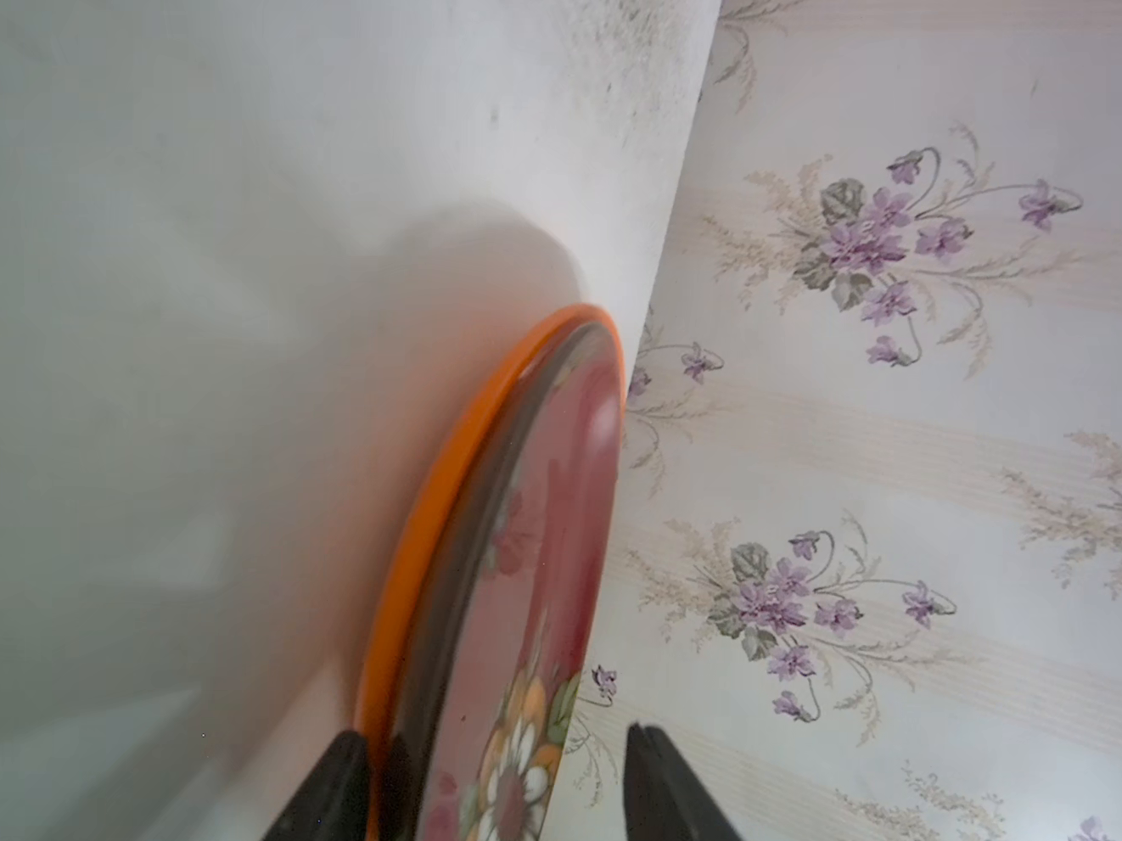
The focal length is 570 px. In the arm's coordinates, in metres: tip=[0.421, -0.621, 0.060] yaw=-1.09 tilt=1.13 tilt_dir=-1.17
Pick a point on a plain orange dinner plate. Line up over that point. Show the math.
Plain orange dinner plate: pixel (431, 513)
Going straight down, the gripper lands at: (315, 660)
Gap right in the image ≈ 0.014 m
Gap up in the image ≈ 0.031 m
Image right, in the arm's axes = (cos(yaw), sin(yaw)) = (cos(-1.09), sin(-1.09)) = (0.462, -0.887)
Image up, in the arm's axes = (-sin(yaw), cos(yaw)) = (0.887, 0.462)
Move = gap right × image right + gap up × image up = 0.014 × (0.462, -0.887) + 0.031 × (0.887, 0.462) = (0.034, 0.002) m
New position = tip + move = (0.421, -0.621) + (0.034, 0.002) = (0.455, -0.619) m
Distance to move = √(0.034² + 0.002²) = 0.034 m
Lined up before moving (within 0.02 m)? 0.034 ≥ 0.02, so no
